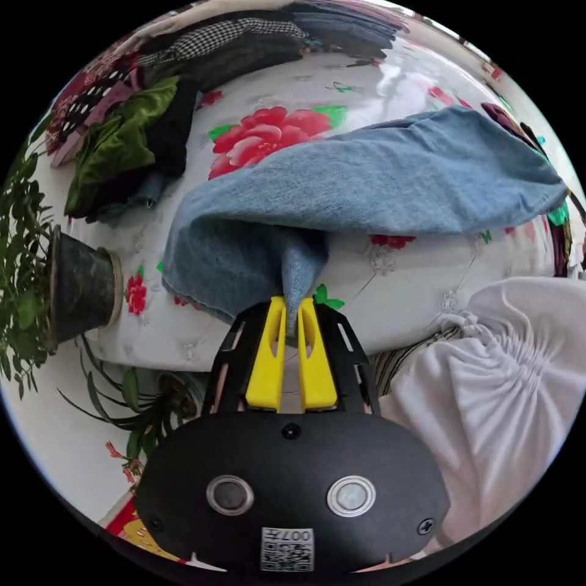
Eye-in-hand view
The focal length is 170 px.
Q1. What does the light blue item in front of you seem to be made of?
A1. Denim fabric

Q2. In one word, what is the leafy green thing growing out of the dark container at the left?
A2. Plant

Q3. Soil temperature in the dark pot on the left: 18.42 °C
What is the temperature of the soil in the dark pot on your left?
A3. 18.42 °C

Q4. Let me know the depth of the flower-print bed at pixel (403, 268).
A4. 196 millimetres.

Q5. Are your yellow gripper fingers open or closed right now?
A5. Closed on some fabric

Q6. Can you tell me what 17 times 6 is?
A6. 102

